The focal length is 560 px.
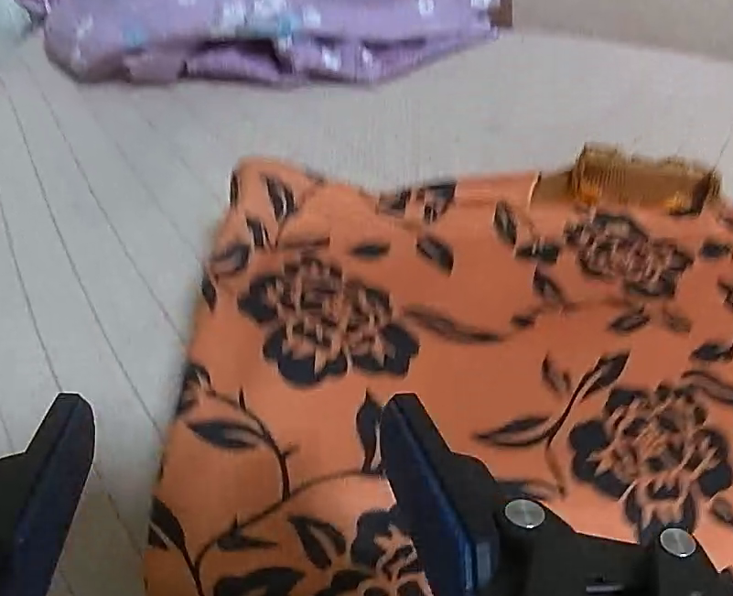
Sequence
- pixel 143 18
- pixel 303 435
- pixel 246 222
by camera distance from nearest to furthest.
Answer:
pixel 303 435 → pixel 246 222 → pixel 143 18

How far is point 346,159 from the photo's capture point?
0.392 metres

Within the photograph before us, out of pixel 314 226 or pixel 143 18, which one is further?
pixel 143 18

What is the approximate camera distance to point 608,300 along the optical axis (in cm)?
27.2

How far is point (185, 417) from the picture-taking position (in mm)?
207

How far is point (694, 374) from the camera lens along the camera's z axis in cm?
22.5

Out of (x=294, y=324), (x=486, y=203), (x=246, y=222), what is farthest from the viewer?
(x=486, y=203)

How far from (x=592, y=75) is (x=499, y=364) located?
1.322ft

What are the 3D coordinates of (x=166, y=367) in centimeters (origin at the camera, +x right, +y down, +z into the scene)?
(-9.9, 3.6, 26.8)

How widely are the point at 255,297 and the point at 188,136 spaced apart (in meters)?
0.226

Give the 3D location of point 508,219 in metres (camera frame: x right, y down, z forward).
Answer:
(0.085, -0.044, 0.322)

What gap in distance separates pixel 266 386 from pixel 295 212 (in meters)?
0.108

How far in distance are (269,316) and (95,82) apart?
15.74 inches

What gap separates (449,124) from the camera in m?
0.427

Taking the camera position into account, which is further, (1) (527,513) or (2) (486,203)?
(2) (486,203)

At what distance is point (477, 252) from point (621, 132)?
0.758 feet

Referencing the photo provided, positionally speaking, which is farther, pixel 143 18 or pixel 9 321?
pixel 143 18

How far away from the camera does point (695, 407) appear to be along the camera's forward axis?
213mm

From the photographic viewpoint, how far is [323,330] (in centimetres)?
24.2

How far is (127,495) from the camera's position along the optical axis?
0.718ft

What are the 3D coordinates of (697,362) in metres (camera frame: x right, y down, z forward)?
(0.159, 0.032, 0.231)

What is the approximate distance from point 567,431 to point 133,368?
207mm

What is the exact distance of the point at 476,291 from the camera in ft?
0.922
